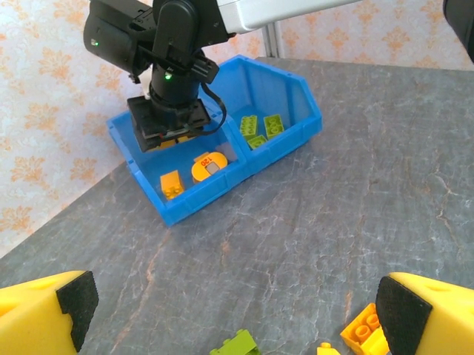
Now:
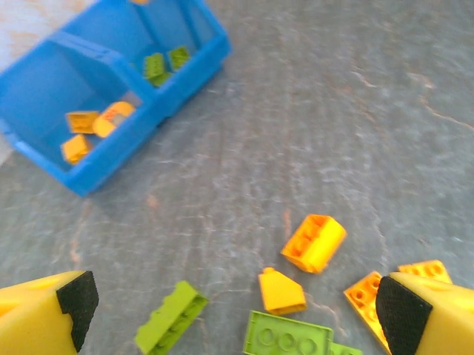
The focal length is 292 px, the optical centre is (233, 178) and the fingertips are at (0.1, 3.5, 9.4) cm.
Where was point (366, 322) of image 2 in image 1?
out of view
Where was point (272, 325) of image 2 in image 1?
out of view
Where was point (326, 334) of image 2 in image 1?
out of view
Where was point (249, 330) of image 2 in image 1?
out of view
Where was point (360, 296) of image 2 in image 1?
out of view
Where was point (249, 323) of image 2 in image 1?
out of view
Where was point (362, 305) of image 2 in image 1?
out of view
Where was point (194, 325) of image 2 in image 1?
out of view
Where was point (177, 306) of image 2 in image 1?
[236, 352]
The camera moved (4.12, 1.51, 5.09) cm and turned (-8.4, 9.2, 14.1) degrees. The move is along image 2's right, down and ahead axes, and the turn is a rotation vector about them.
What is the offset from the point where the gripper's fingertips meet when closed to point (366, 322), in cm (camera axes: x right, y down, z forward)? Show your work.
Match in image 1: out of view, so can't triangulate
Depth ≈ 22.0 cm
Right of the camera ≈ 10.2 cm
Down from the camera ≈ 11.0 cm
Offset = (right, down, depth) - fingertips = (10.2, 11.0, 22.0) - (0.1, 3.5, 9.4) = (10.1, 7.5, 12.6) cm
If I closed now, would that point be between the fingertips? no
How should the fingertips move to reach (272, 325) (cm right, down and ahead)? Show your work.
Match in image 1: out of view, so can't triangulate
Depth ≈ 23.4 cm
Right of the camera = (x - centre x) · depth / focal length = (272 - 233) · 23.4 / 292 = 3.1 cm
Down from the camera = (y - centre y) · depth / focal length = (325 - 178) · 23.4 / 292 = 11.8 cm
Offset = (right, down, depth) - fingertips = (3.1, 11.8, 23.4) - (0.1, 3.5, 9.4) = (3.0, 8.3, 14.0) cm
If I closed now, would that point be between the fingertips? no
